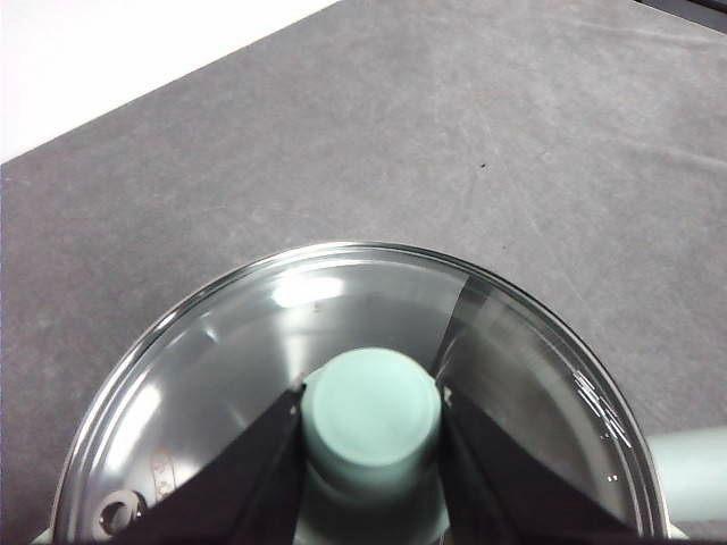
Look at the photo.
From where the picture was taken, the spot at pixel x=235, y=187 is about 408 mm away.
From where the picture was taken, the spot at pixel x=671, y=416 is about 305 mm away.
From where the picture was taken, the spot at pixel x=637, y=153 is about 446 mm away.
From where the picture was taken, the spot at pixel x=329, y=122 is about 462 mm away.
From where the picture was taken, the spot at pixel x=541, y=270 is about 368 mm away.
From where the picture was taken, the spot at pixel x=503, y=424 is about 163 mm away.
